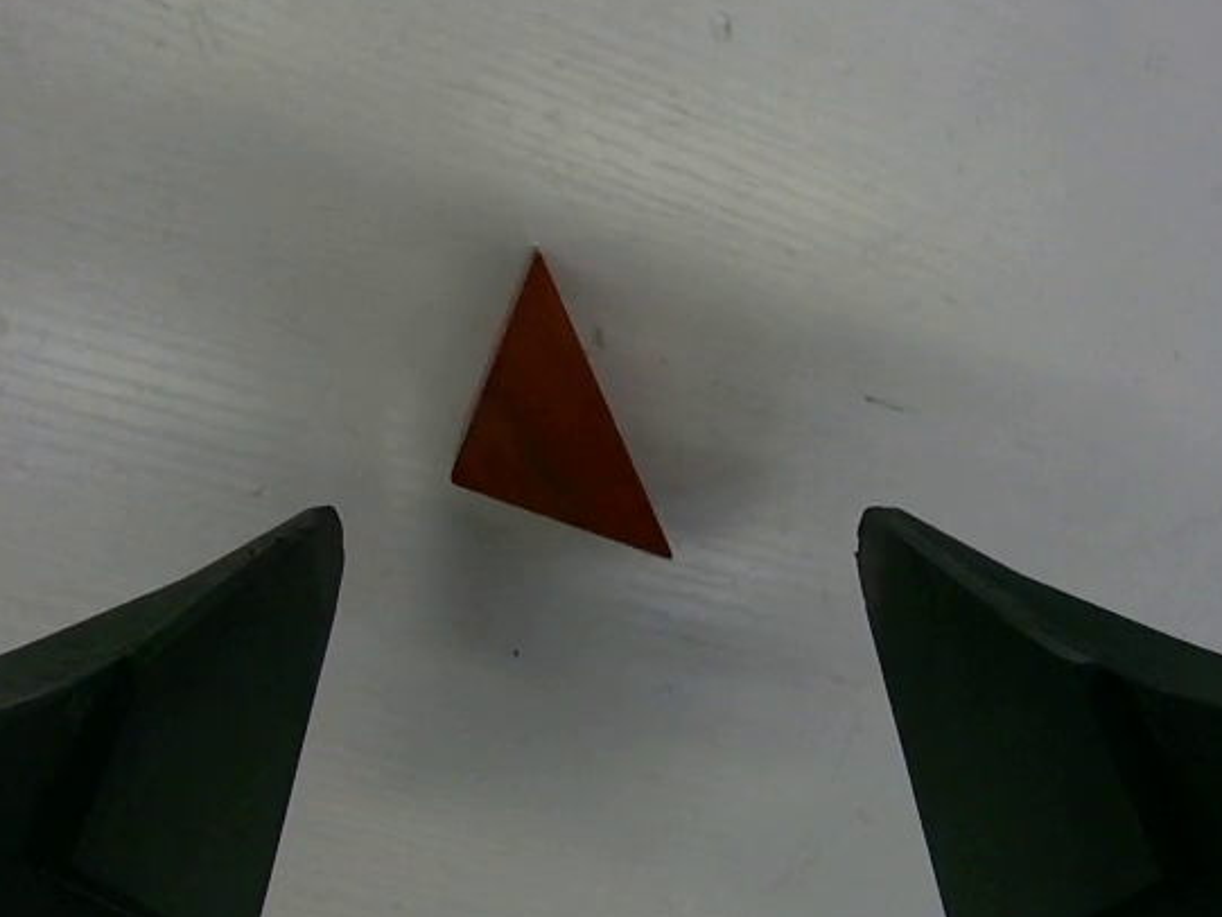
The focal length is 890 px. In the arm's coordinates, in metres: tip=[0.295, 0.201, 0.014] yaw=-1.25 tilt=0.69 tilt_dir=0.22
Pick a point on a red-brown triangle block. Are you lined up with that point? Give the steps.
Red-brown triangle block: at (552, 421)
Going straight down, the gripper lands at: (603, 496)
Offset right in the image: about -0.009 m
Offset up in the image: about 0.015 m
Image right, in the arm's axes = (cos(yaw), sin(yaw)) = (cos(-1.25), sin(-1.25)) = (0.315, -0.949)
Image up, in the arm's axes = (-sin(yaw), cos(yaw)) = (0.949, 0.315)
Move = offset right * image right + offset up * image up = -0.009 * (0.315, -0.949) + 0.015 * (0.949, 0.315) = (0.011, 0.013) m
Target = tip + move = (0.295, 0.201) + (0.011, 0.013) = (0.306, 0.214) m
Length of the move = sqrt(0.011^2 + 0.013^2) = 0.017 m
Lined up (within 0.02 m)? 0.017 < 0.02, so yes
